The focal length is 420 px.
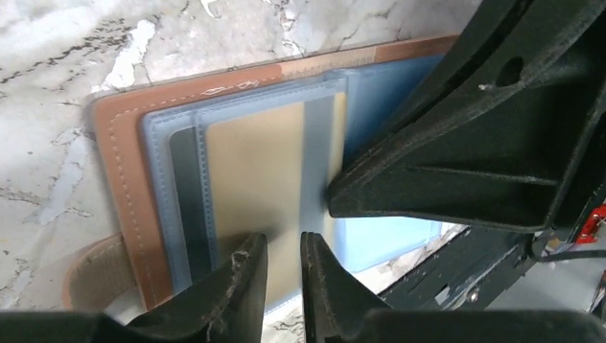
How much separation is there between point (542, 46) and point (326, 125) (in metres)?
0.072

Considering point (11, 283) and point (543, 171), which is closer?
point (11, 283)

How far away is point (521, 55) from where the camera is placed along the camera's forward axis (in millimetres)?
114

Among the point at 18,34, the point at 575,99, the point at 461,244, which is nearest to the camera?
the point at 18,34

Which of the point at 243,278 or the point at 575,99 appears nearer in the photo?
the point at 243,278

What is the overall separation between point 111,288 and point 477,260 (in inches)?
10.89

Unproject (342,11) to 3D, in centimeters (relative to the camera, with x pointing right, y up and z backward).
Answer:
(1.4, 5.6, -14.6)

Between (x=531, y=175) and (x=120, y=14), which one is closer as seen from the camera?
(x=120, y=14)

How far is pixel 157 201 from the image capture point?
12.5cm

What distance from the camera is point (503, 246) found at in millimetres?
347

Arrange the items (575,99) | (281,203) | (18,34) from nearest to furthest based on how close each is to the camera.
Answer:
(18,34)
(575,99)
(281,203)

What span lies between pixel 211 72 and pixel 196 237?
5.4cm

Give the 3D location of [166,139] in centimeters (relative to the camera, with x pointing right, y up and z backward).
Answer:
(-3.9, 0.9, -12.0)

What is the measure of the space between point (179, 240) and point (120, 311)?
31 mm

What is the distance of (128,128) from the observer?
0.113 meters

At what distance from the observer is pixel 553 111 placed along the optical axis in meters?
0.130

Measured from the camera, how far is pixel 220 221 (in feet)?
0.465

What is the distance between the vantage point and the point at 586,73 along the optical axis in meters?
0.113

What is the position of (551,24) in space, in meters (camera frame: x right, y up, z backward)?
(0.064, 0.038, -0.107)

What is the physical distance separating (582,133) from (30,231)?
15.7 cm

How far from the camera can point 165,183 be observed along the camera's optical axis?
124mm

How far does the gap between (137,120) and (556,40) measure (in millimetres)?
111

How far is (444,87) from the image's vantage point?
0.460 feet
